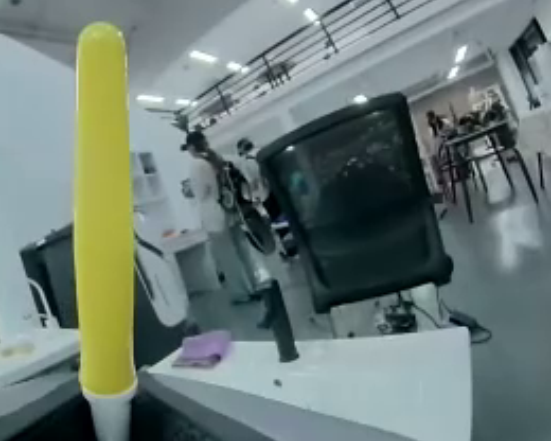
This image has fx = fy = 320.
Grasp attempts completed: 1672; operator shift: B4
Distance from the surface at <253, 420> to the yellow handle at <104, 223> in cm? 6.3 centimetres.
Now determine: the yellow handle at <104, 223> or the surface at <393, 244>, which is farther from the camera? The surface at <393, 244>.
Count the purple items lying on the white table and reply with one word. One
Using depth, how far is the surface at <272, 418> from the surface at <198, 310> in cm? 303.5 centimetres.
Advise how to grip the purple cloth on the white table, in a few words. Pinch a raised fold and lift
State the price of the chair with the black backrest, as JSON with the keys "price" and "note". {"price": null, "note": "The price can't be told from the photo."}
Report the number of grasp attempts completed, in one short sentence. 1672 grasp attempts have been completed.
